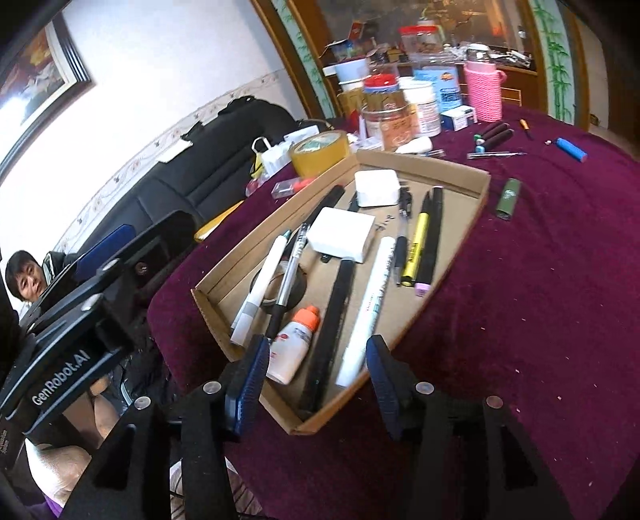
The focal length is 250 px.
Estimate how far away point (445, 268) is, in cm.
17.6
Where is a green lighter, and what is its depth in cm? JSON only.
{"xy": [509, 198], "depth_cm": 21.2}
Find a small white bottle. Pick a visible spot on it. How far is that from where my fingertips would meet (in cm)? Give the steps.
Where the fingertips would meet: at (318, 343), depth ~ 12.9 cm
Small white bottle: at (294, 344), depth ~ 18.8 cm
Ahead = object depth - fingertip depth = 18.8 - 12.9 = 5.9 cm
Right of the fingertips ~ -1.8 cm
Down from the fingertips ~ 1.8 cm
Distance = sqrt(ahead**2 + right**2 + down**2) = sqrt(5.9**2 + (-1.8)**2 + 1.8**2) = 6.4 cm
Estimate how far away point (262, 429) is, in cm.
17.2
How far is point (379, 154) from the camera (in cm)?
30.7
